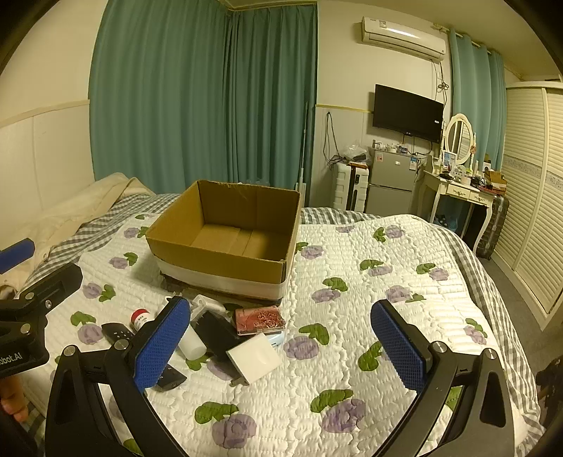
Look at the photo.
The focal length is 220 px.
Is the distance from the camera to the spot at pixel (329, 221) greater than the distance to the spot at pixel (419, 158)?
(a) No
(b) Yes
(a)
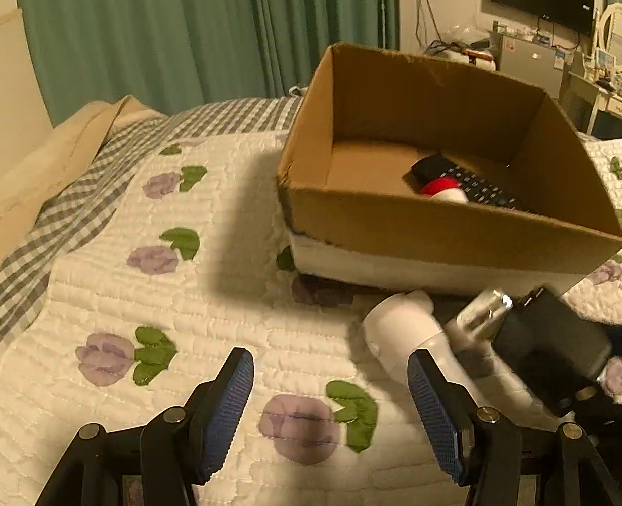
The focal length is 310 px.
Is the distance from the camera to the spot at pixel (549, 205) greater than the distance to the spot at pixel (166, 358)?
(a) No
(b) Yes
(b)
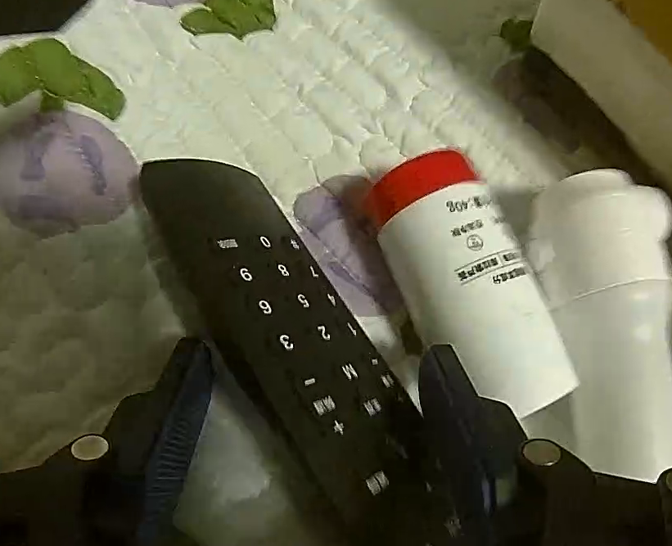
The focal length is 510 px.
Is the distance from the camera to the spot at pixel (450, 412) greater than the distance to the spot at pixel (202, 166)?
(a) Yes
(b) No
(b)
